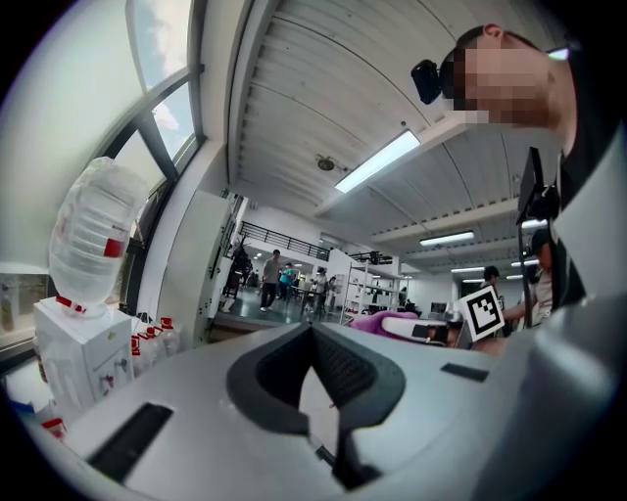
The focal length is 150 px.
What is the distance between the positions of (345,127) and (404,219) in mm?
2437

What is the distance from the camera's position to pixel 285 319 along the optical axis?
3.312 meters

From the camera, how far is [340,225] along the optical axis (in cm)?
365.5

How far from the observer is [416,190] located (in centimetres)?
202.6

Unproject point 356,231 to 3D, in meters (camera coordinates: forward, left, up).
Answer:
(3.870, -1.198, 0.576)

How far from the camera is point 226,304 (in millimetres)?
2555

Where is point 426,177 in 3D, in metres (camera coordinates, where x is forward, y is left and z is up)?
(1.719, -1.694, 1.111)

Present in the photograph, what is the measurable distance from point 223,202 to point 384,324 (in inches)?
69.68

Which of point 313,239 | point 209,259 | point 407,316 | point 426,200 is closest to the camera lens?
point 407,316

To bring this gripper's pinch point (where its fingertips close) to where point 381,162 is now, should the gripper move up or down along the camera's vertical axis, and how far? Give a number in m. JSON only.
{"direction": "up", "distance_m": 1.030}

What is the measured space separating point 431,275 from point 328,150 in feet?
18.687

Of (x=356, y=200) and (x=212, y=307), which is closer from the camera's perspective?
(x=212, y=307)

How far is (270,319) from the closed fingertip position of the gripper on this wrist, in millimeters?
3350

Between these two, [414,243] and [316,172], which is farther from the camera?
[414,243]

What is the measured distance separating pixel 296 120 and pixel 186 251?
1897 mm

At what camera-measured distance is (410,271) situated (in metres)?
4.699

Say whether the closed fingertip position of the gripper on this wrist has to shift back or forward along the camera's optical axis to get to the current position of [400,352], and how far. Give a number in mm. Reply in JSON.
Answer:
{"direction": "back", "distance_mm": 47}

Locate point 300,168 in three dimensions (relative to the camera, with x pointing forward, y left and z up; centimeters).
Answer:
(222.4, 18.6, 137.6)

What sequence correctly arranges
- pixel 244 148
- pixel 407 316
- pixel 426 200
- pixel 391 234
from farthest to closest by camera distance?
pixel 391 234 → pixel 426 200 → pixel 244 148 → pixel 407 316

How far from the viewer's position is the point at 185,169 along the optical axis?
49.54 inches

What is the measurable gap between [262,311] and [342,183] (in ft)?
10.459

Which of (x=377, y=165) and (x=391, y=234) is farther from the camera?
(x=391, y=234)

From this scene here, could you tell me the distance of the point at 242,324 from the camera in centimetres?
232.9

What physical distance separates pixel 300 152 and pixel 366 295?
3222 mm

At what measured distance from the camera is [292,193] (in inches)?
117.08

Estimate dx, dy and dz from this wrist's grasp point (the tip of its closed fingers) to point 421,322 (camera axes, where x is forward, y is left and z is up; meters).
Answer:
(0.074, -0.161, -0.054)

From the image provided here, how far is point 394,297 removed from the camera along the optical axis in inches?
159.60
